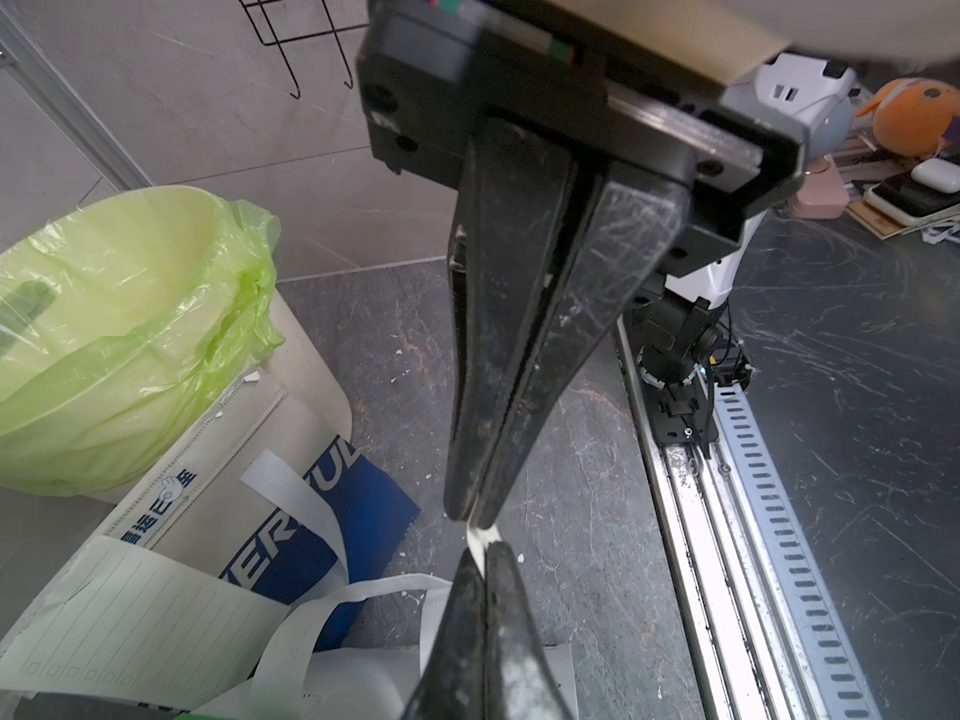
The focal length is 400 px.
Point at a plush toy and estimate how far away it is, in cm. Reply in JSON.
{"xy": [921, 118], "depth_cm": 63.7}
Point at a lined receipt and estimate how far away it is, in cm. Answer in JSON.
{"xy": [141, 628], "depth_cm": 25.0}
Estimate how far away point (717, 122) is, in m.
0.087
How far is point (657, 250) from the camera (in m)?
0.082
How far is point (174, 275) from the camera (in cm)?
45.4
